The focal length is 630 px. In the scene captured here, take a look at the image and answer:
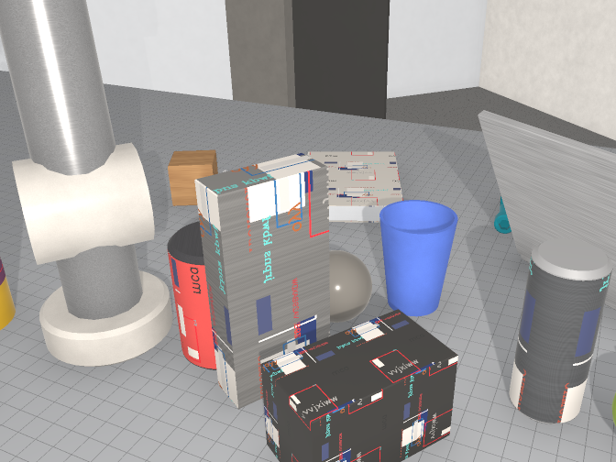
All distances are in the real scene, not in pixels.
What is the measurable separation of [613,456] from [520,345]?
0.323 feet

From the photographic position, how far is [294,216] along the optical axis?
448mm

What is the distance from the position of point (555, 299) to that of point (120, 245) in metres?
0.341

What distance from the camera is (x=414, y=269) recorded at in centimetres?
56.2

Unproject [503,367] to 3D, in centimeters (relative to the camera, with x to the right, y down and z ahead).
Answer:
(16.5, 11.5, 52.4)

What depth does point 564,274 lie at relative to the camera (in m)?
0.406

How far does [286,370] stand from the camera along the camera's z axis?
414mm

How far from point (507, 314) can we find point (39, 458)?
1.350 feet

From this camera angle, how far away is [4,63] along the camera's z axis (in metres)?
2.159

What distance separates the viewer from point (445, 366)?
422mm

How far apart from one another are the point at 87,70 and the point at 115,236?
0.131 meters

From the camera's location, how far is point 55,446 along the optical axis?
0.463 m

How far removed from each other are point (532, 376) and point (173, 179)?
0.518m

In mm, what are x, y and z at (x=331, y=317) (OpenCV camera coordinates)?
(21, 78, 562)

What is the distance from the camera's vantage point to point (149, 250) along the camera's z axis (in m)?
0.721

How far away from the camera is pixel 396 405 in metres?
0.410

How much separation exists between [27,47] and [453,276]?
44.2 centimetres

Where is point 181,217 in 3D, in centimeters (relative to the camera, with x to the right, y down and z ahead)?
(-15.9, -1.7, 79.5)
